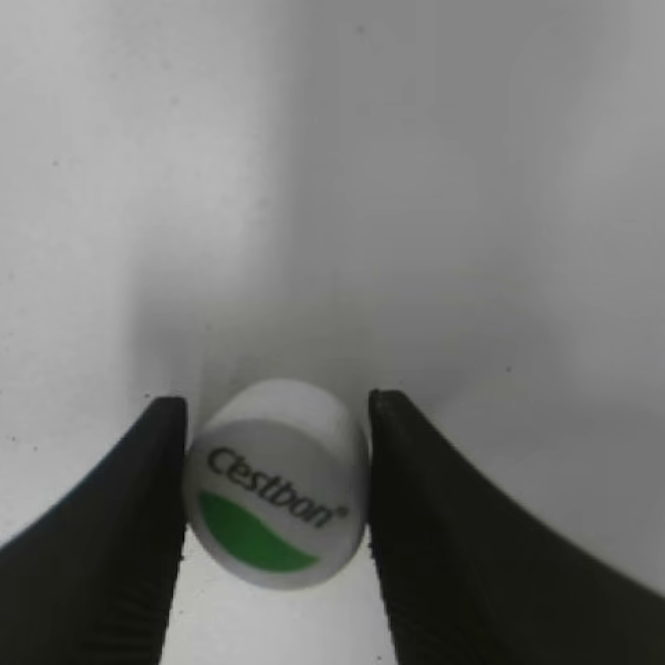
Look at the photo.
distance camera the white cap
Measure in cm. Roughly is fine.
I'd estimate 10 cm.

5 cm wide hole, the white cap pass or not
Yes

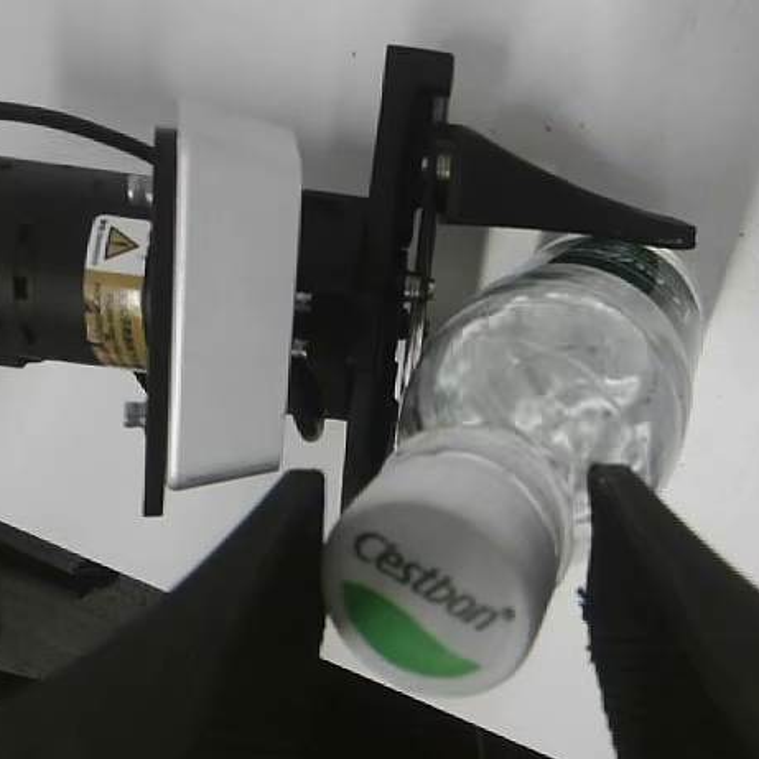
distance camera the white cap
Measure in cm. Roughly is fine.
I'd estimate 10 cm.

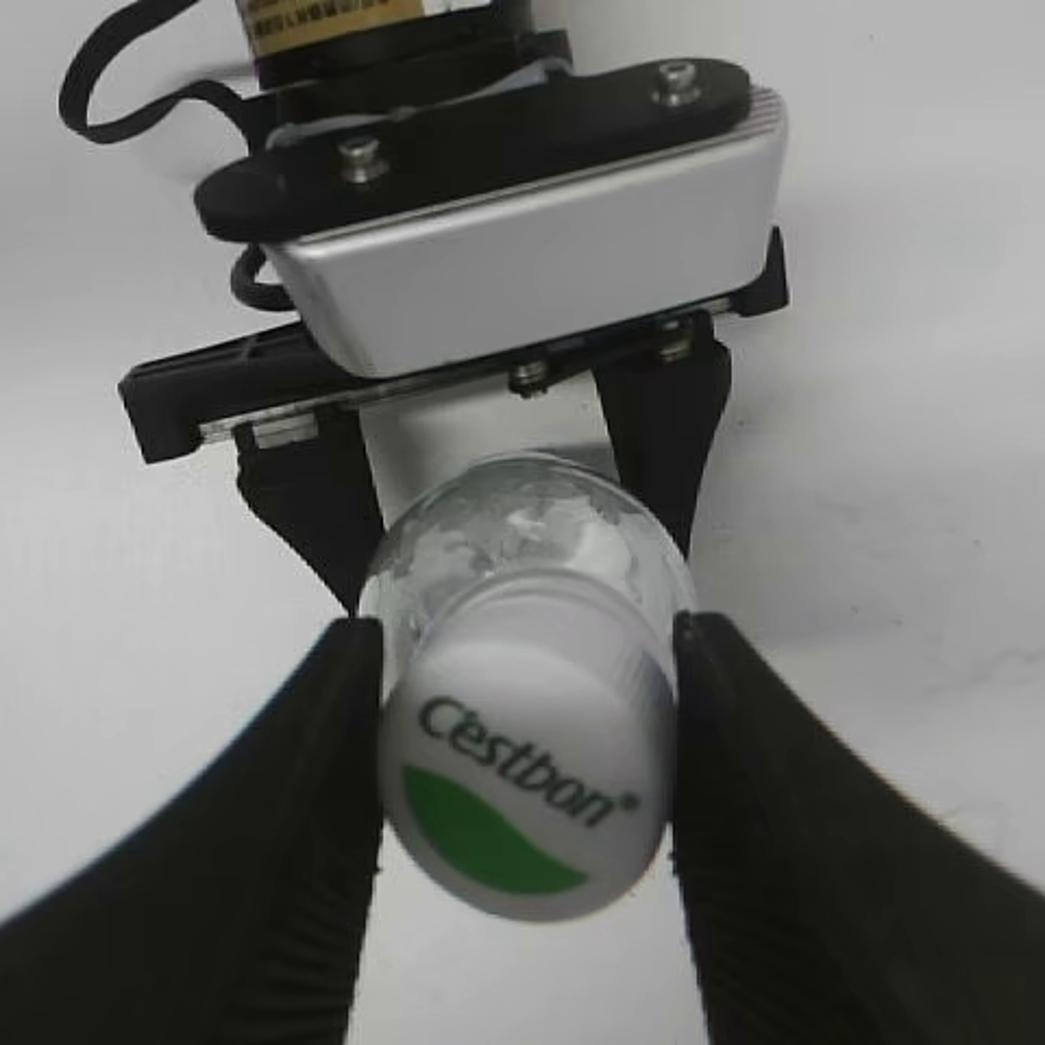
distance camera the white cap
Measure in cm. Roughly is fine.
I'd estimate 10 cm.

